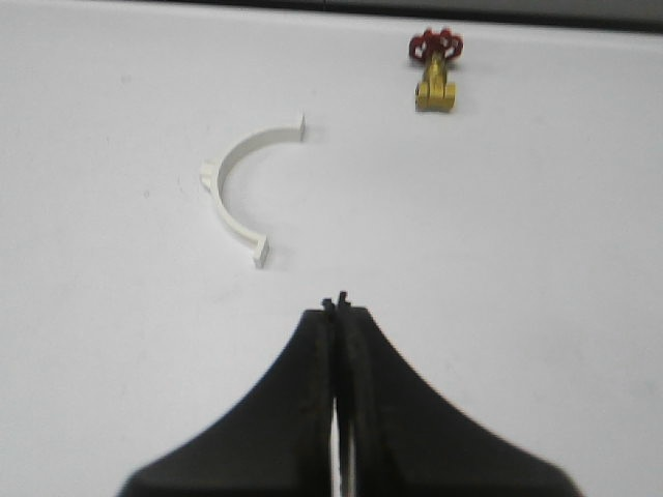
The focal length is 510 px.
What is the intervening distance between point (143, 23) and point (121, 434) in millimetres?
401

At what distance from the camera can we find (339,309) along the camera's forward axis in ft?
0.416

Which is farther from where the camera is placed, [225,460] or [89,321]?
[89,321]

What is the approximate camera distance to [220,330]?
37.5 cm

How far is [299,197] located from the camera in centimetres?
43.3

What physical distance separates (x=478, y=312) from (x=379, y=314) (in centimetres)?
7.5

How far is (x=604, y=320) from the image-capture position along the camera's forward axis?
0.383 metres

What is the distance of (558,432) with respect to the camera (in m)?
0.346

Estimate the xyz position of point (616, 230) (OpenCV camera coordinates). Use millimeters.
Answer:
(232, 4, 418)

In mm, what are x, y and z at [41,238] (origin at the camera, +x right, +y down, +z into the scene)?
(-232, 10, 409)

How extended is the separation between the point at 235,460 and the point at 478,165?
0.422 meters

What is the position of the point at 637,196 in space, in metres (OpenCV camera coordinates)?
(0.259, -0.025, 0.435)

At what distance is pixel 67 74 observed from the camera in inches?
19.43

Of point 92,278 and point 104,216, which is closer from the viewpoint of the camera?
point 92,278

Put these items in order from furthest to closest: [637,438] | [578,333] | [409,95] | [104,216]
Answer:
[409,95] > [104,216] > [578,333] > [637,438]

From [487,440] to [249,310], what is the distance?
32.8 cm

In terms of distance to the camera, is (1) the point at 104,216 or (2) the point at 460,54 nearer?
(1) the point at 104,216

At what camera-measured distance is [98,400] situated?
350 millimetres

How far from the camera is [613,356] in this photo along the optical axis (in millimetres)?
370

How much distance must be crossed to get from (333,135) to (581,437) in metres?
0.306

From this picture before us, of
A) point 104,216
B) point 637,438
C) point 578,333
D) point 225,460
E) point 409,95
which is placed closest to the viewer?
point 225,460

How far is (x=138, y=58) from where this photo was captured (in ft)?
1.660

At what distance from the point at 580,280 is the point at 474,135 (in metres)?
0.156
